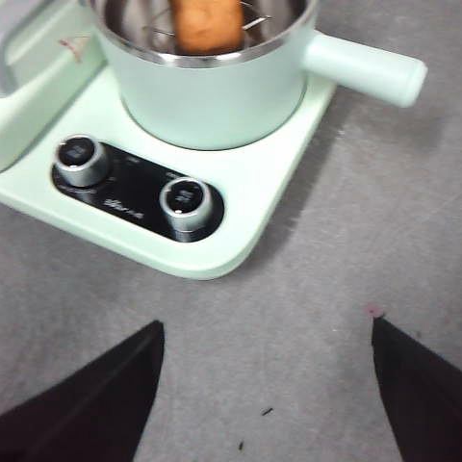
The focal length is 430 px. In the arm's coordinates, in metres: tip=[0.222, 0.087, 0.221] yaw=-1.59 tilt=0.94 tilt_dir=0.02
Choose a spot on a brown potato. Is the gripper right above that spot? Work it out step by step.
Brown potato: at (207, 24)
Where the gripper would land: (279, 434)
Error right in the picture ~ -0.047 m
Error up in the picture ~ 0.235 m
Picture right, in the arm's axes = (cos(yaw), sin(yaw)) = (cos(-1.59), sin(-1.59)) = (-0.019, -1.000)
Picture up, in the arm's axes = (-sin(yaw), cos(yaw)) = (1.000, -0.019)
Move = error right * picture right + error up * picture up = -0.047 * (-0.019, -1.000) + 0.235 * (1.000, -0.019) = (0.236, 0.043) m
Goal = tip + move = (0.222, 0.087) + (0.236, 0.043) = (0.458, 0.130) m
Distance to move = sqrt(0.236**2 + 0.043**2) = 0.240 m
Lined up (within 0.02 m)? 0.240 >= 0.02, so no
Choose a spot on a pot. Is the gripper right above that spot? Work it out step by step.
Pot: at (219, 101)
Where the gripper would land: (279, 434)
Error right in the picture ~ -0.038 m
Error up in the picture ~ 0.184 m
Picture right, in the arm's axes = (cos(yaw), sin(yaw)) = (cos(-1.59), sin(-1.59)) = (-0.019, -1.000)
Picture up, in the arm's axes = (-sin(yaw), cos(yaw)) = (1.000, -0.019)
Move = error right * picture right + error up * picture up = -0.038 * (-0.019, -1.000) + 0.184 * (1.000, -0.019) = (0.185, 0.035) m
Goal = tip + move = (0.222, 0.087) + (0.185, 0.035) = (0.407, 0.122) m
Distance to move = sqrt(0.185**2 + 0.035**2) = 0.188 m
Lined up (within 0.02 m)? 0.188 >= 0.02, so no
